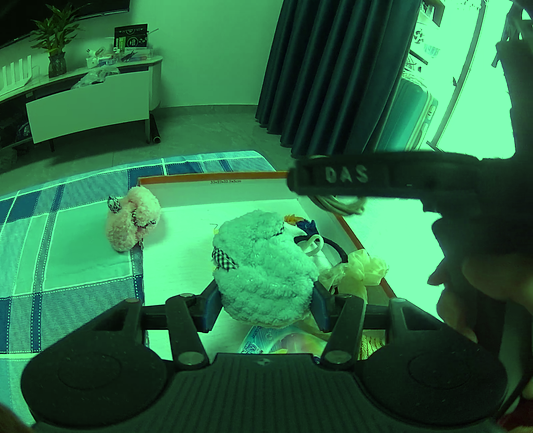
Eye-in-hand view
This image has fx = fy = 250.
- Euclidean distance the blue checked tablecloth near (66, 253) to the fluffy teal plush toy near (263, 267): 9.7 in
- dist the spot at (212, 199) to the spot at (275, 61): 48.2 in
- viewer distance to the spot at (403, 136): 40.9 in
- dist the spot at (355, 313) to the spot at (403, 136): 49.1 in
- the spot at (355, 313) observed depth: 3.4 in
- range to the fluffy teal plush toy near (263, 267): 5.0 in
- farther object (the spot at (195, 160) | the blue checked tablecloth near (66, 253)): The spot at (195, 160)
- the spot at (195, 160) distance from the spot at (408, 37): 32.5 in
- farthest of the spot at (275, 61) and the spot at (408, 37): The spot at (275, 61)
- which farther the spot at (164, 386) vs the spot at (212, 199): The spot at (212, 199)
